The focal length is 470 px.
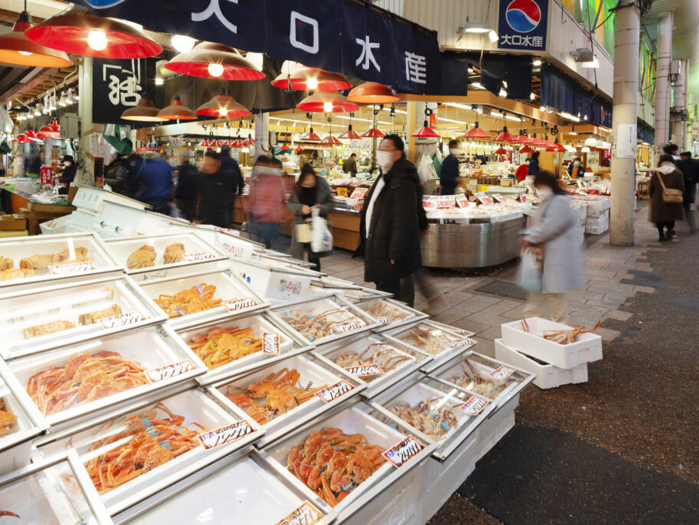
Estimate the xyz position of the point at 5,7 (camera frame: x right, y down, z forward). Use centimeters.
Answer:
(-342, -253, 462)

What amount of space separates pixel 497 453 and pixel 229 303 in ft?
6.62

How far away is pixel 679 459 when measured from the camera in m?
3.11

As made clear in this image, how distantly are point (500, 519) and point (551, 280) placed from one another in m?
2.64

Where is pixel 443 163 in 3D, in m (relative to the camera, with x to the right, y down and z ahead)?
(1.88, -1.99, 9.45)

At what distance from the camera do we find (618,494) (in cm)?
276

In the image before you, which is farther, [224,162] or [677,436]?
[224,162]

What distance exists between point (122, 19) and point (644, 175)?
2637 cm

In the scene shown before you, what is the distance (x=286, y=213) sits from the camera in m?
6.71

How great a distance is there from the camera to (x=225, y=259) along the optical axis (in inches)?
124

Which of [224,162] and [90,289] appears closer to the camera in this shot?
[90,289]

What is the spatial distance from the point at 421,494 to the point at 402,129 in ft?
71.9

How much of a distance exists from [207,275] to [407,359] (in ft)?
4.62

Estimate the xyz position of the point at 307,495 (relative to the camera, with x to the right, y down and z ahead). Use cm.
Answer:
(-16, 89, 180)

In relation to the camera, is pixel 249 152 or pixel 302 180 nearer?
pixel 302 180

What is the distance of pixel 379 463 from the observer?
7.09ft

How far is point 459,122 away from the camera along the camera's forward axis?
2227 centimetres

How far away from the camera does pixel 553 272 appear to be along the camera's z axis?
457 centimetres

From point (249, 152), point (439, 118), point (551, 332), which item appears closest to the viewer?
point (551, 332)

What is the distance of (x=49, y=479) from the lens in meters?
1.50

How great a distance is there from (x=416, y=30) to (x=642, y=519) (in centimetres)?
471

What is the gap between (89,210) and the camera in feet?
16.9

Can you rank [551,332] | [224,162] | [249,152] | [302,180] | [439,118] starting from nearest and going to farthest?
1. [551,332]
2. [302,180]
3. [224,162]
4. [439,118]
5. [249,152]
